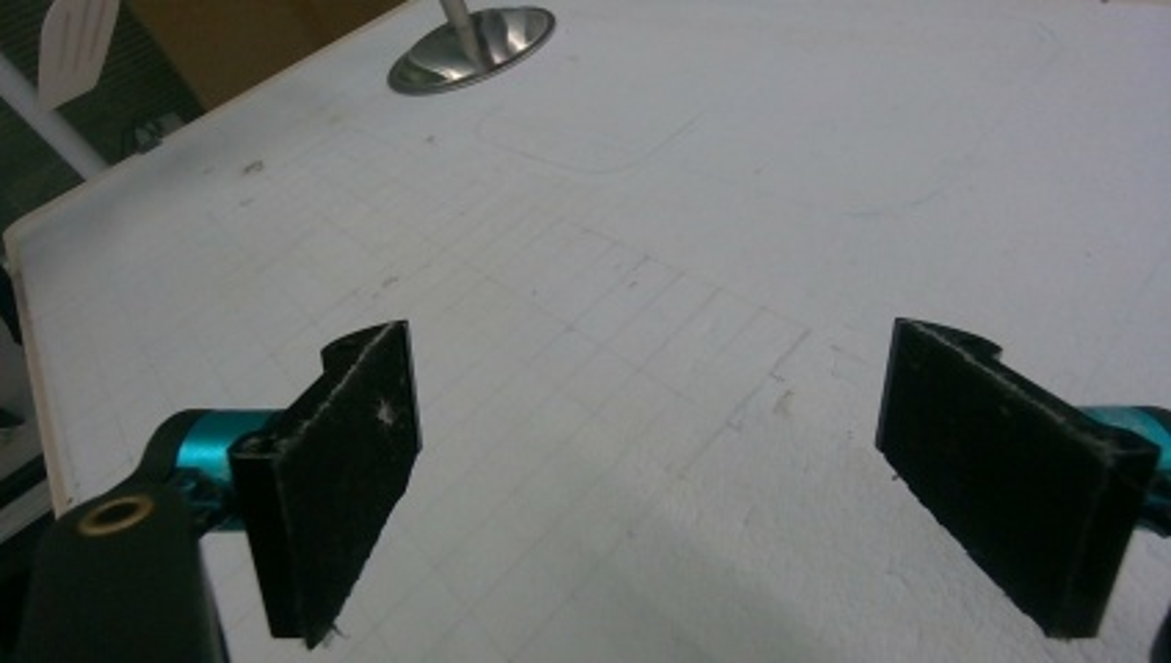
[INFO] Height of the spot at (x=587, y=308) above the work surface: 0.0 in
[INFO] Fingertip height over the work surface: 3.2 in
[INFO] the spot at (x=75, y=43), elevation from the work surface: 4.1 in
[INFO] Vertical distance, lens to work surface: 6.6 in
